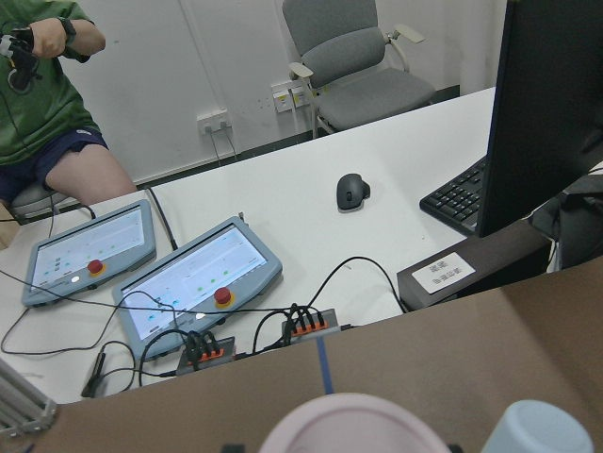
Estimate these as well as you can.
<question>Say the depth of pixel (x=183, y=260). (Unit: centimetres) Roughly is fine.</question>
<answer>88 centimetres</answer>
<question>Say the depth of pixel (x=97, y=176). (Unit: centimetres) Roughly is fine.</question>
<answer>131 centimetres</answer>
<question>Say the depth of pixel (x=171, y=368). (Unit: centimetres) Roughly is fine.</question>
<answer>73 centimetres</answer>
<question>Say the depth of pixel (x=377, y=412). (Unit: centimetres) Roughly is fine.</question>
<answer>23 centimetres</answer>
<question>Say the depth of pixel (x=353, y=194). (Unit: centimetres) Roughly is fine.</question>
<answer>92 centimetres</answer>
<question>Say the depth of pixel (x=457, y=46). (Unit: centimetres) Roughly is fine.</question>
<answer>237 centimetres</answer>
